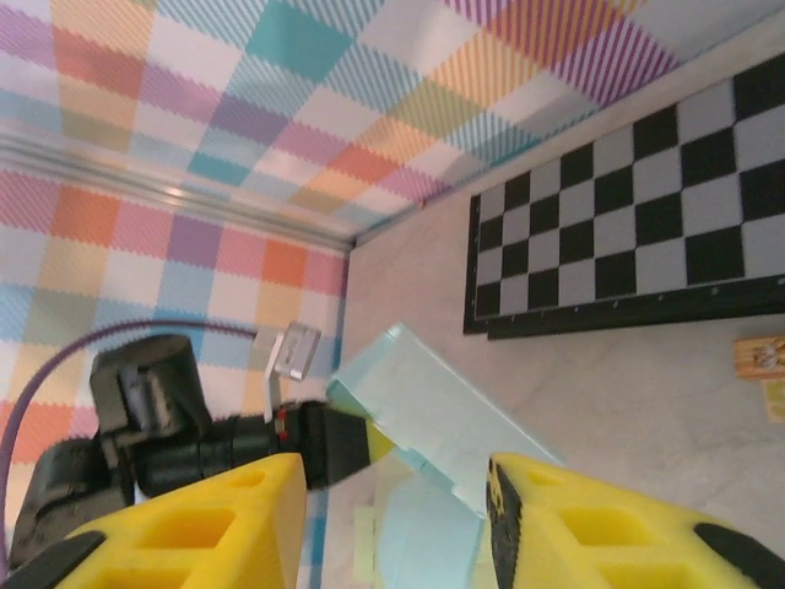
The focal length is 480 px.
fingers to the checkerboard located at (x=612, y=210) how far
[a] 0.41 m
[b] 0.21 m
[a]
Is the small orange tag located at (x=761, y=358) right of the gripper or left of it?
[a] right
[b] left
[a]
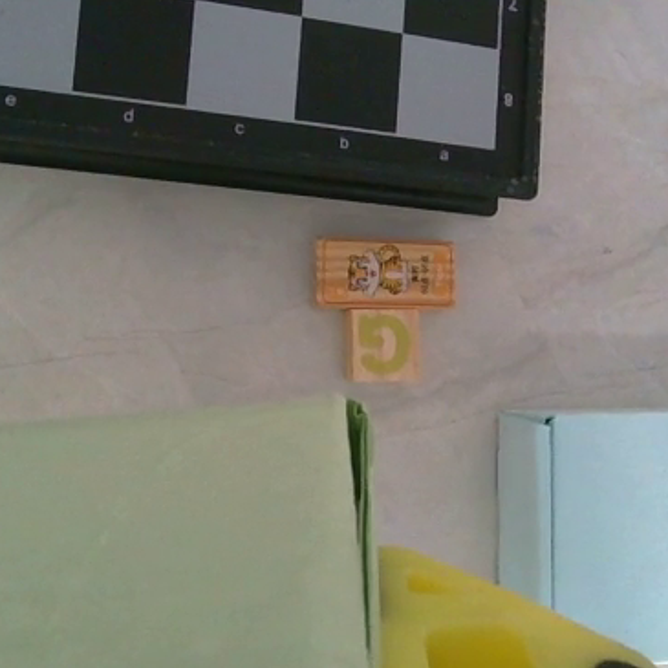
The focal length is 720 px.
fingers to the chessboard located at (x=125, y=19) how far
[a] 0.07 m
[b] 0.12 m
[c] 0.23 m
[c]
